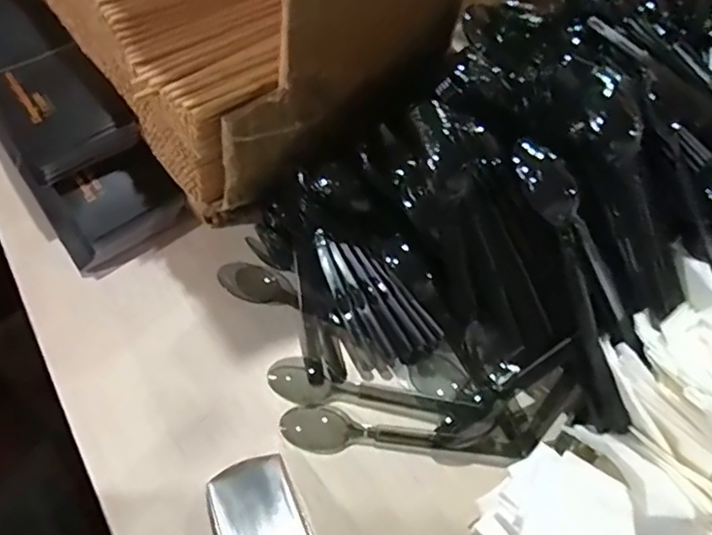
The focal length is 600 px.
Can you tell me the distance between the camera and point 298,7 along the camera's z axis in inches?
13.90

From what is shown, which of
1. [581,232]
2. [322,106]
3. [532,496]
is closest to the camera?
[532,496]

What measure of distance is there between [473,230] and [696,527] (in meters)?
0.220

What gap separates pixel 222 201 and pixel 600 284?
0.282 metres

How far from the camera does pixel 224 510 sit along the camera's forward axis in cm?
40.4

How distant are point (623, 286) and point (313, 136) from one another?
0.253m

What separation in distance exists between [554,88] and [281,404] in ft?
0.962

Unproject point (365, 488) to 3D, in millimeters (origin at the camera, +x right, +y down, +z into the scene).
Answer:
(6, 153, 417)

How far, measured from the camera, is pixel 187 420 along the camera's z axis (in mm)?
427

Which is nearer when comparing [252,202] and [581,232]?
[581,232]

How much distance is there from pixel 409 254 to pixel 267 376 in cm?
14.2

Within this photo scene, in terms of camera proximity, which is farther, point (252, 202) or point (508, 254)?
point (252, 202)

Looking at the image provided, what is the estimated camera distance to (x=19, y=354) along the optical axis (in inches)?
31.60

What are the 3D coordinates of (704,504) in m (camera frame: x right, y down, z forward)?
(0.199, 0.135, 0.350)

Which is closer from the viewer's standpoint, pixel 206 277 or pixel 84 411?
pixel 84 411

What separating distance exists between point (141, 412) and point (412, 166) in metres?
0.264

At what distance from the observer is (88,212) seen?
46.8 cm

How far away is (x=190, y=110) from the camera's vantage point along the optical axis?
0.387 meters

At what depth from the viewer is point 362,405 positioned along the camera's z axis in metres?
0.438

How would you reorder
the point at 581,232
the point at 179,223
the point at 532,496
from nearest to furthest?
the point at 532,496, the point at 581,232, the point at 179,223

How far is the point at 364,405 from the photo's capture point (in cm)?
43.8

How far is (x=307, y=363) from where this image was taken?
449 mm

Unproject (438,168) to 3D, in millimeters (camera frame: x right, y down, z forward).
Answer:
(58, -69, 420)
